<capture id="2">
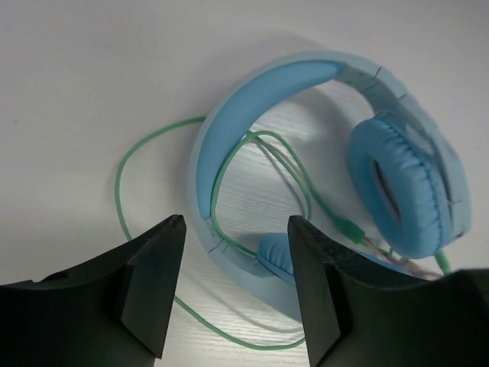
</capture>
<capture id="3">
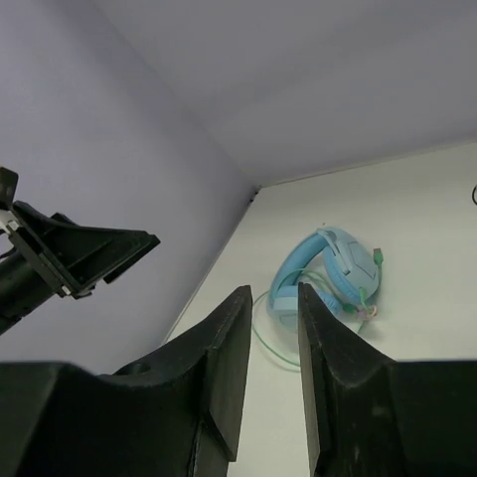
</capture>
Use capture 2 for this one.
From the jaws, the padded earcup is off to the right as seen in the photo.
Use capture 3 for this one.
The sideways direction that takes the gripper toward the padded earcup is right.
